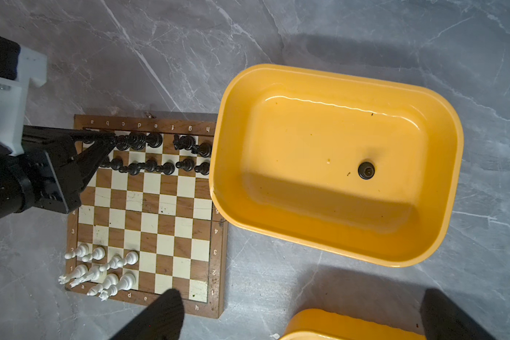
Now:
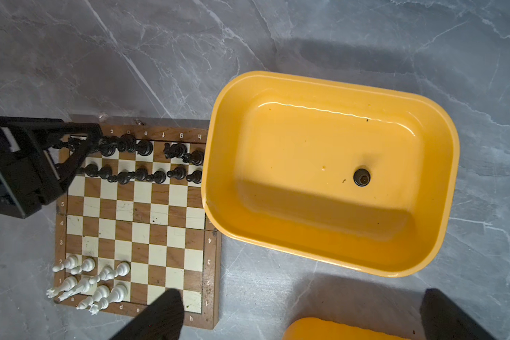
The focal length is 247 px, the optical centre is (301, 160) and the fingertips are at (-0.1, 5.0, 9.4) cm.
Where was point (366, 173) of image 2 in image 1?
[370, 166]
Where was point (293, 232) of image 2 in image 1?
[298, 223]
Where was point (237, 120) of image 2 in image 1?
[244, 113]
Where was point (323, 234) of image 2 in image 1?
[327, 226]
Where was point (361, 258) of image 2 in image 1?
[365, 249]
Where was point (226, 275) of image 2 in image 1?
[232, 265]
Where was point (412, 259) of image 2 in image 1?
[415, 251]
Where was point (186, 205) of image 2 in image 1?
[194, 196]
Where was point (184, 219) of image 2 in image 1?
[192, 210]
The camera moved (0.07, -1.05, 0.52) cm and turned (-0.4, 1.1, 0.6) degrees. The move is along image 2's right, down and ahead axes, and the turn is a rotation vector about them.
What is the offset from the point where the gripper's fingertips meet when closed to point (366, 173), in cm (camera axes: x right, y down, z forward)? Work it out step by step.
Same point in image 1: (370, 166)
Lens distortion: small
Corrected for the turn = (370, 166) rotated by (0.4, -1.1, -0.6) degrees = (365, 164)
Shift in y = 164 − 173 = -9 px, too small to triangulate
Depth by eye ≈ 29.0 cm
Right of the camera = (x − centre x) × depth / focal length = (366 − 301) × 29.0 / 247 = 7.6 cm
Down from the camera = (y − centre y) × depth / focal length = (173 − 160) × 29.0 / 247 = 1.5 cm
From the fingertips = (right, down, depth) − fingertips = (7.6, 1.5, 29.0) − (-0.1, 5.0, 9.4) = (7.7, -3.5, 19.6) cm
Between the fingers? no
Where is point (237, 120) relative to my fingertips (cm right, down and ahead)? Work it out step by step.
Same point in image 1: (244, 113)
Lens distortion: small
Corrected for the turn = (244, 113) rotated by (0.4, -1.1, -0.6) degrees = (238, 112)
Shift in y = 112 − 120 = -8 px, too small to triangulate
Depth by eye ≈ 29.7 cm
Right of the camera ≈ -7.7 cm
Down from the camera ≈ -4.5 cm
From the fingertips = (right, down, depth) − fingertips = (-7.7, -4.5, 29.7) − (-0.1, 5.0, 9.4) = (-7.6, -9.5, 20.3) cm
Between the fingers? no
